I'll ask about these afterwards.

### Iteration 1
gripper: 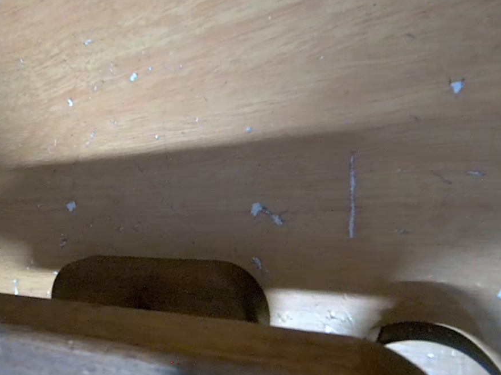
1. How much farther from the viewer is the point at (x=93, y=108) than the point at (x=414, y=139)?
49 millimeters
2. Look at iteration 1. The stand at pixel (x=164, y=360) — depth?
95 millimeters
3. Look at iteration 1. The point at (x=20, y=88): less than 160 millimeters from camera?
no

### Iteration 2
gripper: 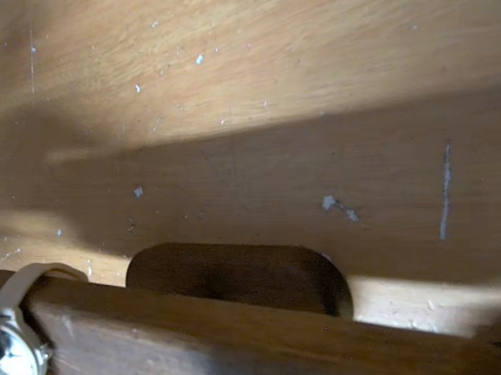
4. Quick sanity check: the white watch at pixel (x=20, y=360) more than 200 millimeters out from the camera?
no
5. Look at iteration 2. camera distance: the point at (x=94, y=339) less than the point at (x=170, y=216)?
yes

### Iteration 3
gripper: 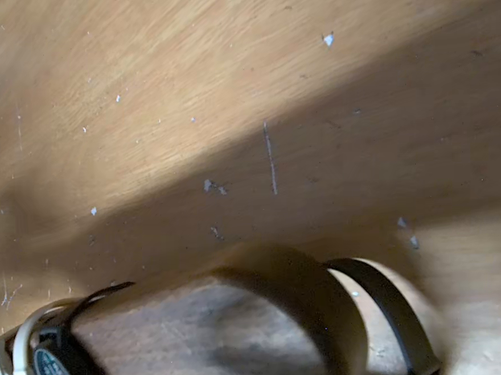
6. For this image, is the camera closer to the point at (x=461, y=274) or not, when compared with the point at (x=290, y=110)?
yes
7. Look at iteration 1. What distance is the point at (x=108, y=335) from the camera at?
105 millimeters
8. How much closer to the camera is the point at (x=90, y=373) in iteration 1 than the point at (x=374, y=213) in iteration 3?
50 millimeters
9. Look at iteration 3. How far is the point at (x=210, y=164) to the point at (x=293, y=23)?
72 millimeters
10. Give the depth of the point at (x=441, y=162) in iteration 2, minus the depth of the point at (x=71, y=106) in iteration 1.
-65 millimeters
